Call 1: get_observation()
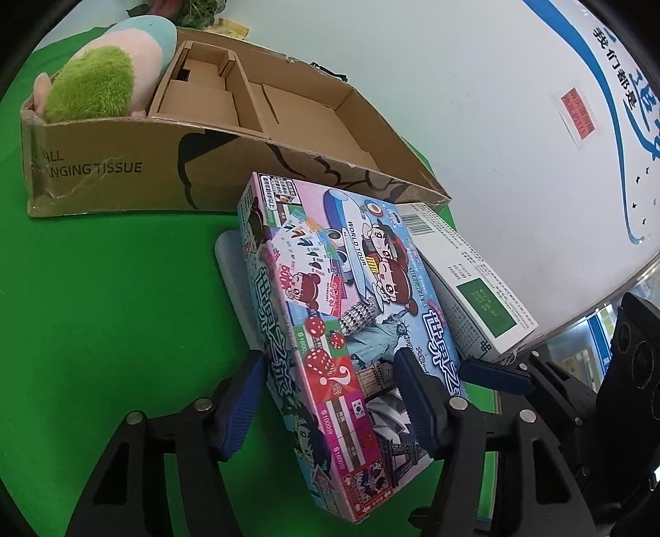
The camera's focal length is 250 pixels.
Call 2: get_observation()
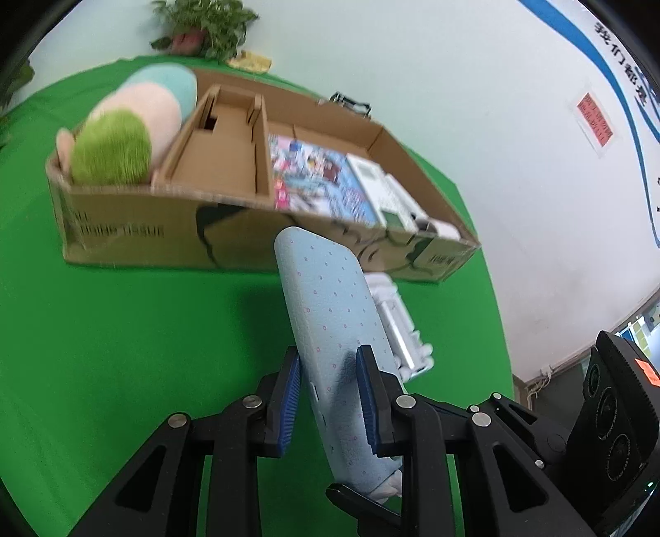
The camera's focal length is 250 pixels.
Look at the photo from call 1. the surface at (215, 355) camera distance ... 0.142 m
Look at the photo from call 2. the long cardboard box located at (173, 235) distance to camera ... 0.161 m
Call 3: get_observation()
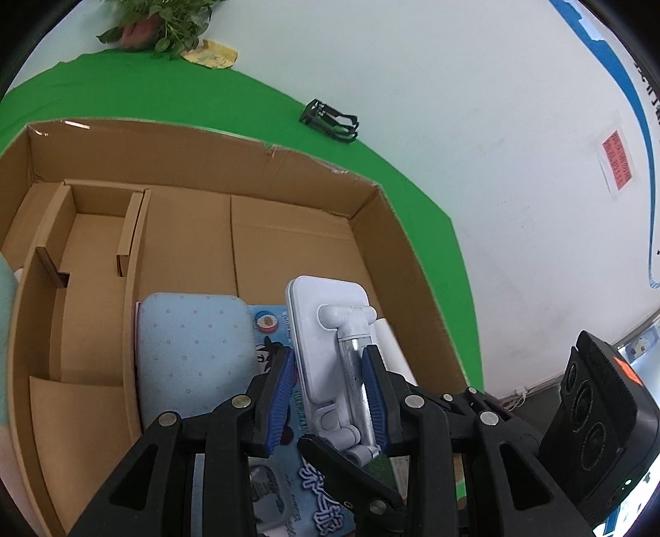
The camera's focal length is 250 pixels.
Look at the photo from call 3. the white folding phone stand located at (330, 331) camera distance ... 0.129 m
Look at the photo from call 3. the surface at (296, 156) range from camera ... 0.266 m
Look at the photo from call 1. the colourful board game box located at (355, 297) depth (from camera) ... 0.133 m
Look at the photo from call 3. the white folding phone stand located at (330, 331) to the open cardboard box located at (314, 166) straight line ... 0.233 m
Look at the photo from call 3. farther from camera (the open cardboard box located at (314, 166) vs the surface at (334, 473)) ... the open cardboard box located at (314, 166)
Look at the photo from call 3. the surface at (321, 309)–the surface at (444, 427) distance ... 0.084 m
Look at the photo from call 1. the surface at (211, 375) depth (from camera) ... 0.134 m
